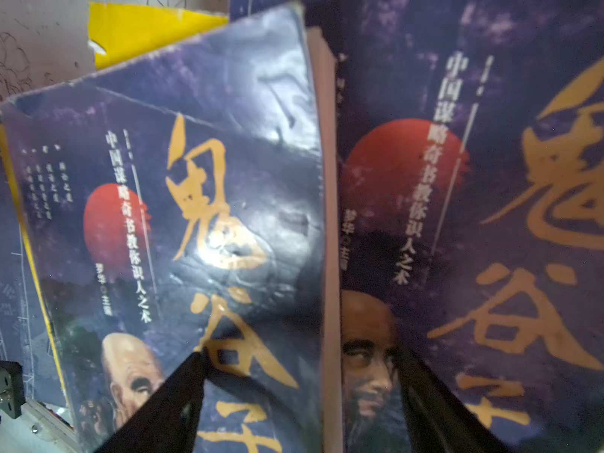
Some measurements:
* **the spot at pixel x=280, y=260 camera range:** 7.6 cm.
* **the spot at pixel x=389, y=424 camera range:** 10.4 cm.
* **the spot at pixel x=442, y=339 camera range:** 9.3 cm.
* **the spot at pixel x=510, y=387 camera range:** 9.1 cm.
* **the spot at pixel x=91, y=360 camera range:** 12.1 cm.
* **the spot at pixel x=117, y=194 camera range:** 9.1 cm.
